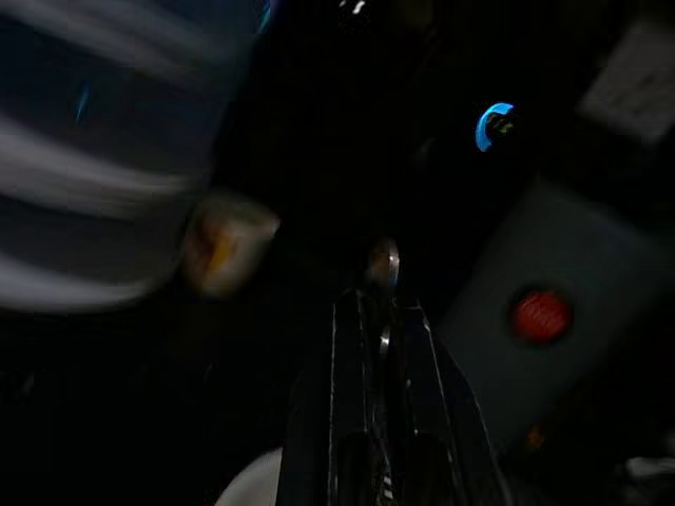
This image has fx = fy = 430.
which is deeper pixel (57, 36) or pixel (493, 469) pixel (57, 36)
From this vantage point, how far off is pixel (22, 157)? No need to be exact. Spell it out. two hundred fifty-three millimetres
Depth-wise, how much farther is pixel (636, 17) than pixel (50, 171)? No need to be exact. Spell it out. one hundred five millimetres
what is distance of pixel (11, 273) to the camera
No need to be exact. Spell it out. two hundred eighty-four millimetres
